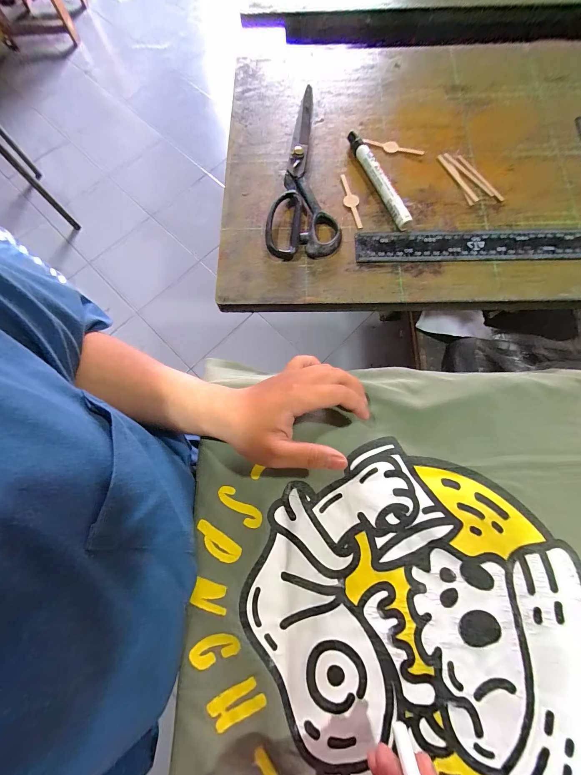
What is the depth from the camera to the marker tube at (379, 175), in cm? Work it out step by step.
Edges: (350, 131), (408, 228)
Actual span across the line of sight: about 13.4 cm
Span in the image = sqrt((408 - 350)^2 + (228 - 131)^2) = 113 px
Focal length: about 280 px
Depth = focal length * actual span / span in the image = 280 * 13.4 / 113 = 33.2 cm
